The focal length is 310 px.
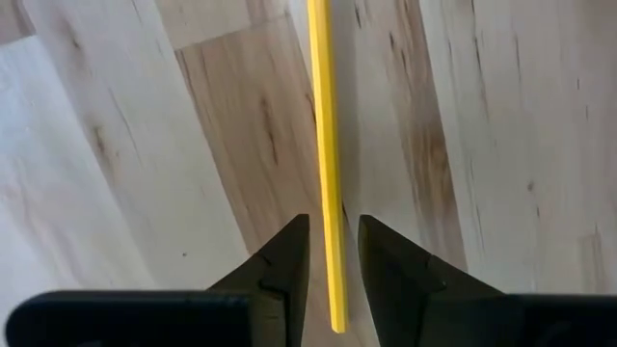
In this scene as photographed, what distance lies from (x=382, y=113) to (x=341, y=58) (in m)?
0.025

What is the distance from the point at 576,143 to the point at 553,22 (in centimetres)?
4.6

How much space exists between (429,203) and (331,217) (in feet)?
0.134

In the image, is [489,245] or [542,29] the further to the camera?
[489,245]

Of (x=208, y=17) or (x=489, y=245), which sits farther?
(x=489, y=245)

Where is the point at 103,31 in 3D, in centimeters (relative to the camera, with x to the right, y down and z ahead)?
(-7.3, -5.1, 10.9)

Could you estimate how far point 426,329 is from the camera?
0.061 metres

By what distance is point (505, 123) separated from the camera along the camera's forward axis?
118 millimetres

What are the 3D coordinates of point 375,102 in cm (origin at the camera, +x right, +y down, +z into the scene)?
(2.4, -2.7, 11.6)

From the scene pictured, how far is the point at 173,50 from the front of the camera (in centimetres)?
11.1

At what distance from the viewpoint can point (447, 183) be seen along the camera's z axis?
4.88 inches

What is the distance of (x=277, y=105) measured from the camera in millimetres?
116

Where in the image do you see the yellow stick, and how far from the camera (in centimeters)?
(325, 145), 11.4 centimeters

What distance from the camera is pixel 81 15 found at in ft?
0.353

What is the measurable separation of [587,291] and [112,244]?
0.206 meters

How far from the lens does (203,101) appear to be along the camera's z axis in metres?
0.115

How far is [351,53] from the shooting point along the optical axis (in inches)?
4.40
